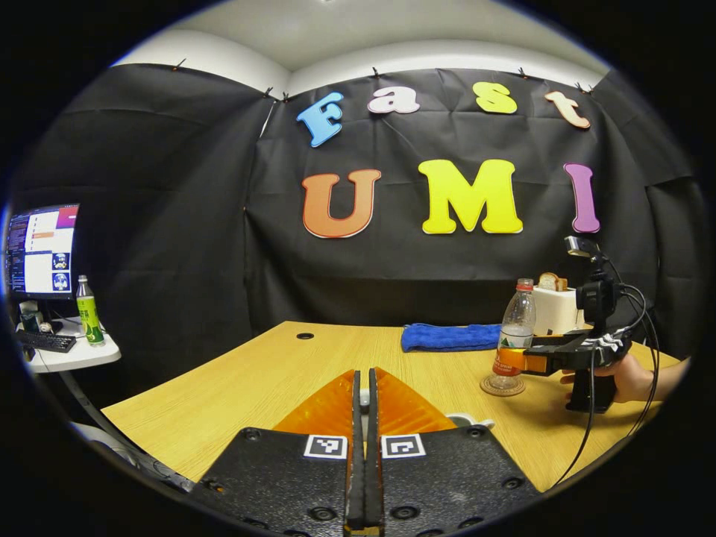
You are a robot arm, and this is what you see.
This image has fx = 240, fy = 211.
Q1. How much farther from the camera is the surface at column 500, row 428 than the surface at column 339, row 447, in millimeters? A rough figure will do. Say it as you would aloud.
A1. one hundred forty-six millimetres

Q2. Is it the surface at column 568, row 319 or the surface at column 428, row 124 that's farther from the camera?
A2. the surface at column 428, row 124

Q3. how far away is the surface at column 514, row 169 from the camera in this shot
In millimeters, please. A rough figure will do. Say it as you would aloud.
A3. six hundred twenty-one millimetres

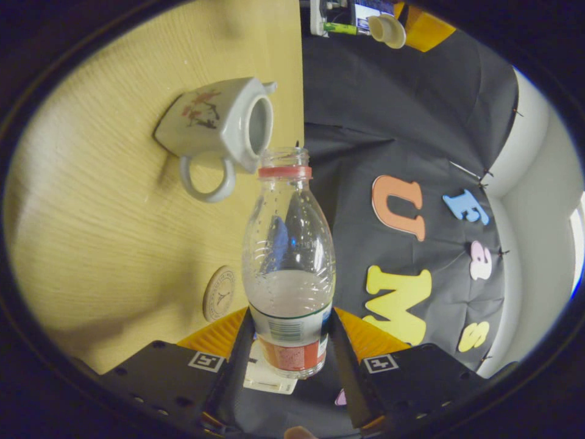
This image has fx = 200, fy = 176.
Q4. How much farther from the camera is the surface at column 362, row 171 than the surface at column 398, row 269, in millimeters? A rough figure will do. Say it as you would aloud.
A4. one hundred ninety-five millimetres

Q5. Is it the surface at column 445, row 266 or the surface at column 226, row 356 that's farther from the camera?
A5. the surface at column 445, row 266

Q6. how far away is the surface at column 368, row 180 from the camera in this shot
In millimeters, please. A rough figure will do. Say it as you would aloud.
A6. eight hundred five millimetres

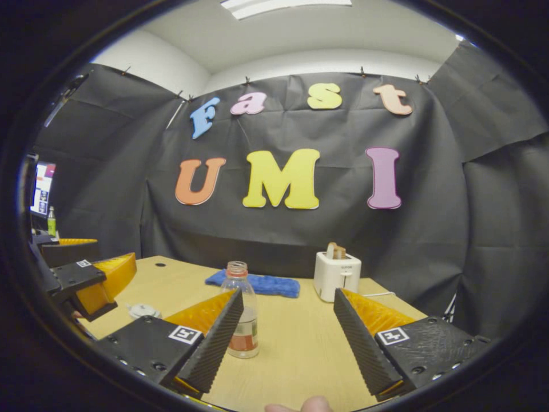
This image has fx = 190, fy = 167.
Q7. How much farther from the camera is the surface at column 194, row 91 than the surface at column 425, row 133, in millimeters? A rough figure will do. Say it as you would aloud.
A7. seven hundred thirty-two millimetres

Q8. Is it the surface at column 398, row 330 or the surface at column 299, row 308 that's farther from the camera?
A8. the surface at column 299, row 308

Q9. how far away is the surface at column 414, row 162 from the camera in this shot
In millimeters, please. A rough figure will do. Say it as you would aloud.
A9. six hundred thirty-eight millimetres

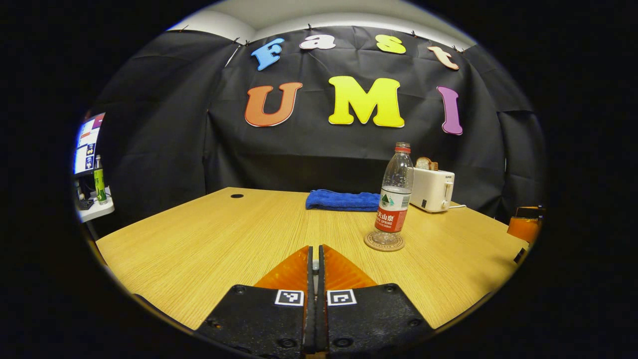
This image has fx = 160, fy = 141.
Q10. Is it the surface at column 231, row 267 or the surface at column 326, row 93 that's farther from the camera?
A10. the surface at column 326, row 93

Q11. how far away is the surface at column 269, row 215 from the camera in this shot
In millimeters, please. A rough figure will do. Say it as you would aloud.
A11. four hundred seventeen millimetres

